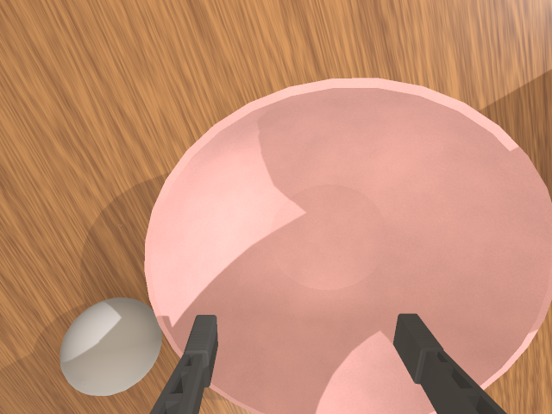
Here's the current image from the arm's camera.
Check whether the distance from the camera to the ball at (110, 347) exceeds 8 cm.
[A] No
[B] Yes
[B]
For this image, determine the depth of the bowl at (350, 245).
[A] 29.9 cm
[B] 17.6 cm
[C] 6.1 cm
[D] 10.3 cm
[B]
Tell me the distance from the viewpoint to pixel (235, 208).
[A] 30.6 cm
[B] 16.2 cm
[B]
What depth would a depth sensor at the camera report for pixel (536, 67)?
[A] 20.5 cm
[B] 29.7 cm
[C] 14.1 cm
[D] 43.2 cm
[C]
In this picture, how far from the camera is pixel (234, 40)?
[A] 7.2 cm
[B] 14.8 cm
[C] 30.3 cm
[D] 3.5 cm
[B]
Tell me how far it is between the ball at (110, 347) and the bowl at (350, 245).
[A] 27.2 cm
[B] 14.7 cm
[B]
Which of pixel (5, 227) or pixel (309, 396) is the shorter distance from the camera?
[A] pixel (5, 227)
[B] pixel (309, 396)
[B]
Is the gap between the camera and pixel (312, 339) smaller than 40 cm?
[A] Yes
[B] No
[A]
